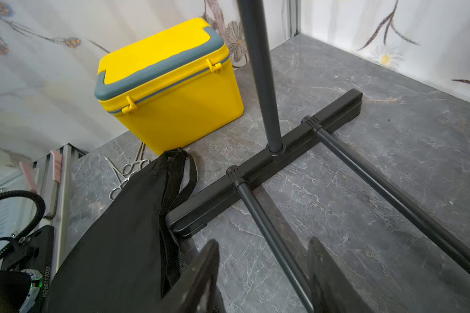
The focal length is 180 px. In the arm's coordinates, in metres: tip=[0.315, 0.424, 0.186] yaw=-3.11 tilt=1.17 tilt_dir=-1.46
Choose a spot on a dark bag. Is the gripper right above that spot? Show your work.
Dark bag: at (128, 259)
Spot straight below the gripper: (283, 285)
Error right in the image ≈ -0.214 m
Error up in the image ≈ 0.026 m
Image right, in the arm's axes = (cos(yaw), sin(yaw)) = (cos(-3.11), sin(-3.11)) = (-1.000, -0.032)
Image up, in the arm's axes = (-sin(yaw), cos(yaw)) = (0.032, -1.000)
Move = error right × image right + error up × image up = -0.214 × (-1.000, -0.032) + 0.026 × (0.032, -1.000) = (0.215, -0.019) m
Goal = tip + move = (0.315, 0.424) + (0.215, -0.019) = (0.530, 0.405) m
Length of the move = √(0.215² + (-0.019)²) = 0.216 m
Lined up (within 0.02 m)? 0.216 ≥ 0.02, so no
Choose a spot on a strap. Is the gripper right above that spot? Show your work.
Strap: at (174, 198)
Spot straight below the gripper: (283, 285)
Error right in the image ≈ -0.177 m
Error up in the image ≈ 0.113 m
Image right, in the arm's axes = (cos(yaw), sin(yaw)) = (cos(-3.11), sin(-3.11)) = (-1.000, -0.032)
Image up, in the arm's axes = (-sin(yaw), cos(yaw)) = (0.032, -1.000)
Move = error right × image right + error up × image up = -0.177 × (-1.000, -0.032) + 0.113 × (0.032, -1.000) = (0.181, -0.107) m
Goal = tip + move = (0.315, 0.424) + (0.181, -0.107) = (0.496, 0.317) m
Length of the move = √(0.181² + (-0.107)²) = 0.210 m
Lined up (within 0.02 m)? 0.210 ≥ 0.02, so no
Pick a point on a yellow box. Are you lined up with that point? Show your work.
Yellow box: at (167, 86)
Spot straight below the gripper: (283, 285)
Error right in the image ≈ -0.159 m
Error up in the image ≈ 0.233 m
Image right, in the arm's axes = (cos(yaw), sin(yaw)) = (cos(-3.11), sin(-3.11)) = (-1.000, -0.032)
Image up, in the arm's axes = (-sin(yaw), cos(yaw)) = (0.032, -1.000)
Move = error right × image right + error up × image up = -0.159 × (-1.000, -0.032) + 0.233 × (0.032, -1.000) = (0.166, -0.228) m
Goal = tip + move = (0.315, 0.424) + (0.166, -0.228) = (0.481, 0.196) m
Length of the move = √(0.166² + (-0.228)²) = 0.282 m
Lined up (within 0.02 m)? 0.282 ≥ 0.02, so no
